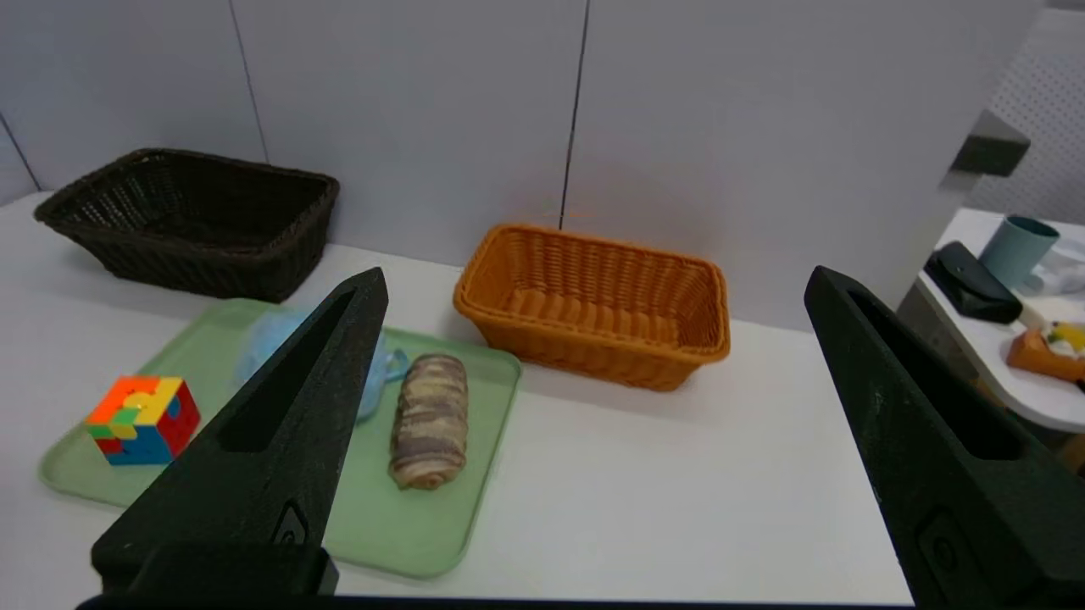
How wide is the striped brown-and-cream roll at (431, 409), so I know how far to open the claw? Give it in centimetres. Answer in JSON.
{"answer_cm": 6.6}
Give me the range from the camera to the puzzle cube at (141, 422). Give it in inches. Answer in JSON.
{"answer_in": 17.7}
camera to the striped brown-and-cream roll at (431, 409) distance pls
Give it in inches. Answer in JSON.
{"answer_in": 20.0}
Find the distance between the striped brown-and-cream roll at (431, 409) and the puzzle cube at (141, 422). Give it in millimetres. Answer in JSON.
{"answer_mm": 235}
